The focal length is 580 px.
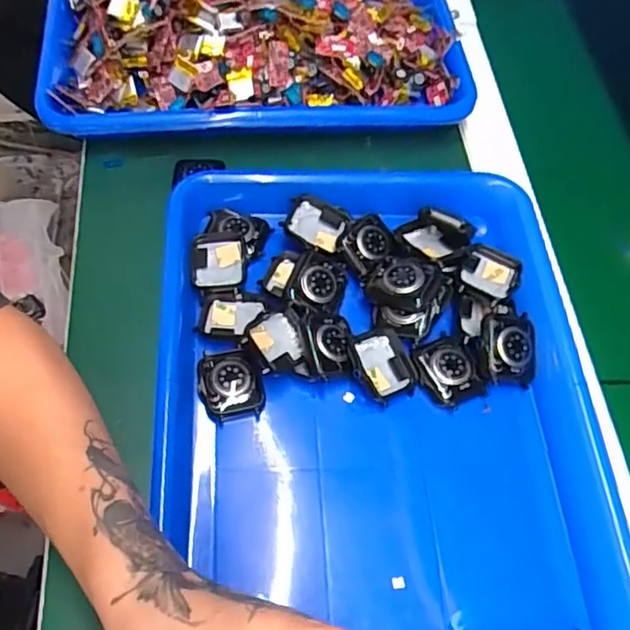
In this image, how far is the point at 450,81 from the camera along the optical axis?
0.490 m

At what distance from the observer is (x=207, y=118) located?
43.7cm

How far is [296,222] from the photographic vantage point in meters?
0.409

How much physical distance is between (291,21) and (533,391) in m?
0.321

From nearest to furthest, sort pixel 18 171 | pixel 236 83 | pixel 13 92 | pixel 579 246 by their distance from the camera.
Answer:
1. pixel 236 83
2. pixel 13 92
3. pixel 579 246
4. pixel 18 171

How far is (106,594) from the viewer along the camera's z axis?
198 millimetres

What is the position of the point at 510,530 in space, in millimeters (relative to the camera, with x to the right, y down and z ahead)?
(111, 126, 340)

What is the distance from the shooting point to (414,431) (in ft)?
1.167

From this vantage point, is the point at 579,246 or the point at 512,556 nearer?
the point at 512,556

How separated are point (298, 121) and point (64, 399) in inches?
10.96

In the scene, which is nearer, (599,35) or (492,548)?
(492,548)

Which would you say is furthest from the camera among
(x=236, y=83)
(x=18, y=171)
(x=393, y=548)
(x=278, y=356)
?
(x=18, y=171)

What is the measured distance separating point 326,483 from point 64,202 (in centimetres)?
125.4

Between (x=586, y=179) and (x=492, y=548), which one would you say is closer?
(x=492, y=548)

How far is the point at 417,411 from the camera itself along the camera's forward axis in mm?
361

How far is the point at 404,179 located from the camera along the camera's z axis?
0.432 m

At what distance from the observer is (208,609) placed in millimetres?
191

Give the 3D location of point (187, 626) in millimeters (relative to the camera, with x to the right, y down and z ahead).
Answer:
(-44, 109, 185)

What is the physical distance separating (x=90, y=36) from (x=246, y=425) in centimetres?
34.7

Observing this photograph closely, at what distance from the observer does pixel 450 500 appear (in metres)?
0.343

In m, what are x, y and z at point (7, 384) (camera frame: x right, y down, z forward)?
(-0.163, 0.037, 0.284)

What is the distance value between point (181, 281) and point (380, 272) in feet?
0.431

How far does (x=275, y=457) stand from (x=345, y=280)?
0.425ft
